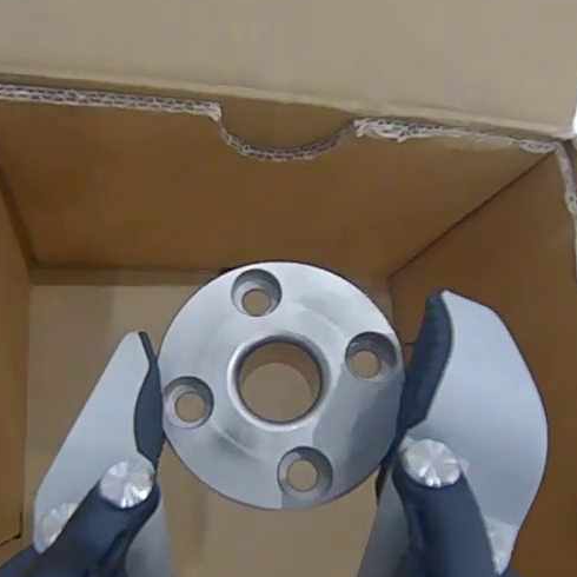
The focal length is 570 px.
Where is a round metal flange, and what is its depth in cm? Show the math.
Pixel: (307, 311)
Edges: (280, 263), (280, 508)
Apparent span = 508 - 263 = 245 px
True span ≈ 5.3 cm
Distance from the camera = focal length * true span / apparent span = 570 * 5.3 / 245 = 12.3 cm
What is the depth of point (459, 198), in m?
0.261
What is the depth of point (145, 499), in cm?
9.0
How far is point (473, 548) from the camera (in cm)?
7.6
